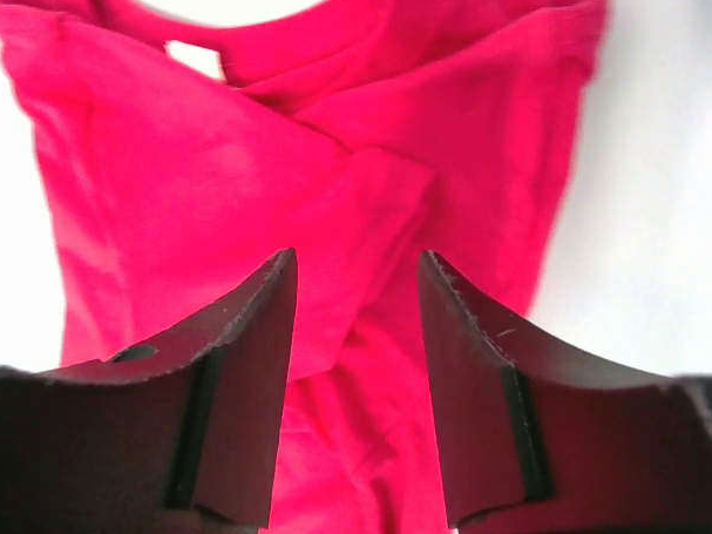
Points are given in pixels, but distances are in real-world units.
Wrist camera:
| Distance (the spot at pixel x=29, y=71, the spot at pixel x=341, y=439) | 263 millimetres |
| the spot at pixel x=29, y=71 compared to the spot at pixel x=571, y=164, nearer | the spot at pixel x=571, y=164 |
| 3D distance between the spot at pixel x=527, y=85 and the spot at pixel x=481, y=126 | 25 millimetres |
| measured depth of the spot at pixel x=341, y=439 | 220 millimetres |
| lens-to-spot at pixel x=540, y=139 distance | 197 millimetres |
| the spot at pixel x=489, y=209 to the spot at pixel x=571, y=164 straight line | 38 millimetres |
